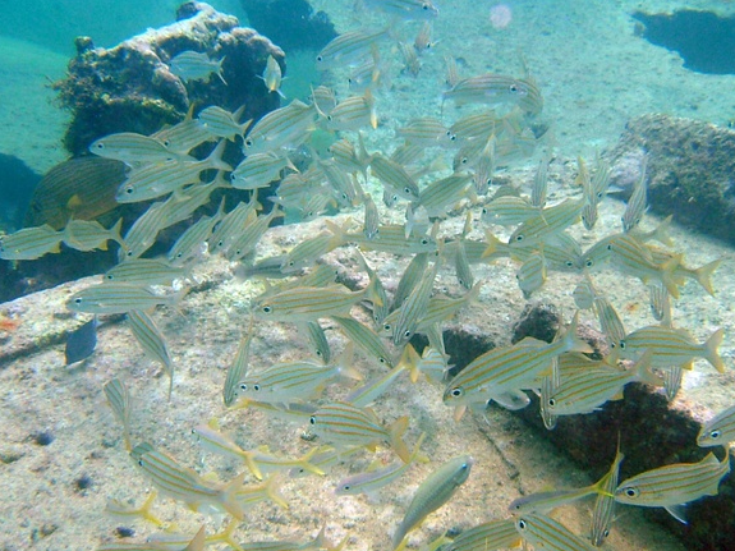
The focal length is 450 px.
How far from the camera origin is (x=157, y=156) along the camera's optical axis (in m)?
4.46

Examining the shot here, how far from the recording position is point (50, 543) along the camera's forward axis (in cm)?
302

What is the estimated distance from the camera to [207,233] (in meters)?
3.98

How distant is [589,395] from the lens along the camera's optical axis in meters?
2.36

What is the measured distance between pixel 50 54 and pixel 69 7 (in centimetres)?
890

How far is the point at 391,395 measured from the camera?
12.4ft

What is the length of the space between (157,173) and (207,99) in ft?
11.5

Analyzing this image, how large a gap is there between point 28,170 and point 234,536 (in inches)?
445

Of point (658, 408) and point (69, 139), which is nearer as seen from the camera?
point (658, 408)

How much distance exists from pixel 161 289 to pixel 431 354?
10.9ft

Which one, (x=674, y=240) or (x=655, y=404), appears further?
(x=674, y=240)

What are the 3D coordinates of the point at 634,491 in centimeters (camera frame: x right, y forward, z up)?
(137, 220, -111)

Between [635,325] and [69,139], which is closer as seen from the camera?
[635,325]

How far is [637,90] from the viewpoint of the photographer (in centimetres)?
1052

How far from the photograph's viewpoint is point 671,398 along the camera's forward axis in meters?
2.77

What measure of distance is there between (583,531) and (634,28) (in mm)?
14851

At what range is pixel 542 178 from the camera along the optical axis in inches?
173

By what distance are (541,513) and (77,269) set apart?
6395 millimetres

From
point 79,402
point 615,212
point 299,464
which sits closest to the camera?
point 299,464

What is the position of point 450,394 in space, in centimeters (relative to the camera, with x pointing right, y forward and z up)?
(46, 242, -65)

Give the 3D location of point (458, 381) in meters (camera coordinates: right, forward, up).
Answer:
(0.51, 2.44, -0.59)

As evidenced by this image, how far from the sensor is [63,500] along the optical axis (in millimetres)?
3298

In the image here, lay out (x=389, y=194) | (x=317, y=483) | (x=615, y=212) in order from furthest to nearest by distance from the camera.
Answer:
1. (x=615, y=212)
2. (x=389, y=194)
3. (x=317, y=483)
